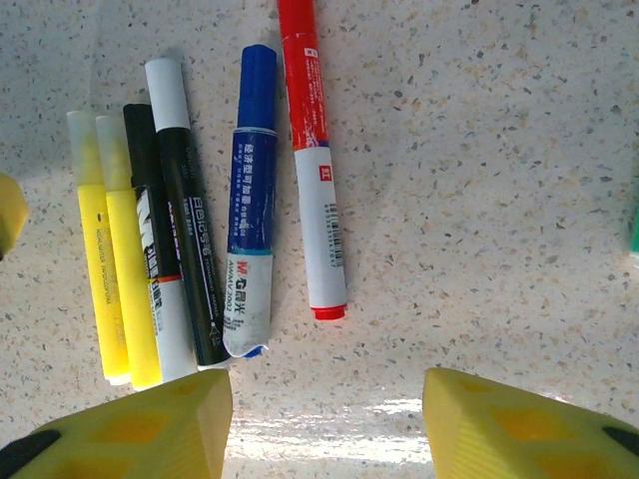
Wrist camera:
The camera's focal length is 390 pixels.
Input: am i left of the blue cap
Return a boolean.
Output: False
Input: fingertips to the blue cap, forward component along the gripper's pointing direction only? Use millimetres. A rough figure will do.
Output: 101
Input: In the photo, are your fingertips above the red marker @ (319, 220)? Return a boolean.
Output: False
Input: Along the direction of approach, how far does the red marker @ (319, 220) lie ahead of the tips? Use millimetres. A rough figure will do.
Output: 75
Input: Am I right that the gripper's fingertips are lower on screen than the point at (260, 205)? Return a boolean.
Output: True
